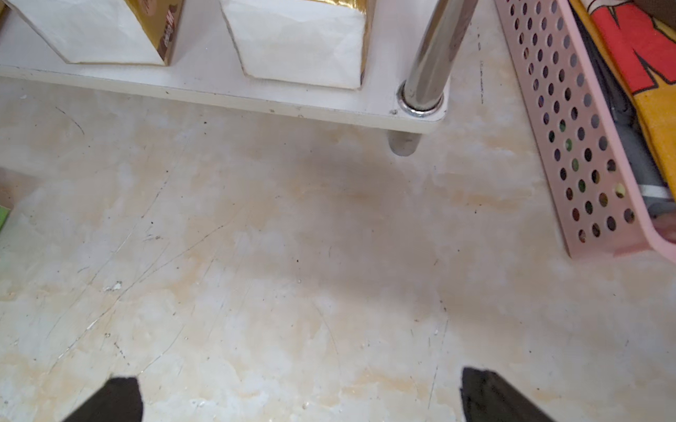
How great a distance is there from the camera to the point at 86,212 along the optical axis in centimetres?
29.0

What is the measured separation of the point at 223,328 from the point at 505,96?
12.01 inches

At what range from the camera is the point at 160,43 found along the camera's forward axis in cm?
24.1

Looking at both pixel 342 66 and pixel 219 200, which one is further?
pixel 219 200

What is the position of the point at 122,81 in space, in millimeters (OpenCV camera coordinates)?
(-168, -94, 255)

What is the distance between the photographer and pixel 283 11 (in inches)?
7.63

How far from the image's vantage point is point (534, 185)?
0.308m

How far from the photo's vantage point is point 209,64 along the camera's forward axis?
0.259 m

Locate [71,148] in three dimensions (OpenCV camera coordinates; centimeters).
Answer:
(-25.6, -5.6, 30.8)

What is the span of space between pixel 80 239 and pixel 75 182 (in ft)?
0.172

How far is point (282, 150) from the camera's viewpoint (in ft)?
1.026

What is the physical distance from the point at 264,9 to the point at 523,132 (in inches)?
9.44

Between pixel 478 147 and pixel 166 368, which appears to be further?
pixel 478 147

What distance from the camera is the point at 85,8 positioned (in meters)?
0.206

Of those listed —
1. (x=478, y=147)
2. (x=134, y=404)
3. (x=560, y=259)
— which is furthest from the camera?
(x=478, y=147)

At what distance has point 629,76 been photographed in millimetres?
250

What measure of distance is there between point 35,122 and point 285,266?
0.288 m

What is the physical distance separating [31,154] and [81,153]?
52 millimetres

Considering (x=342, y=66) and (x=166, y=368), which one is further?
(x=166, y=368)

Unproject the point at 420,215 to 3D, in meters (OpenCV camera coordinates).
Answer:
(0.065, 0.003, 0.298)

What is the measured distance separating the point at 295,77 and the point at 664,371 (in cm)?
31.5

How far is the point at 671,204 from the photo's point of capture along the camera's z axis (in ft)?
0.821

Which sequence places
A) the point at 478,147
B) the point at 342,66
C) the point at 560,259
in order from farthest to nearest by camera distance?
the point at 478,147, the point at 560,259, the point at 342,66
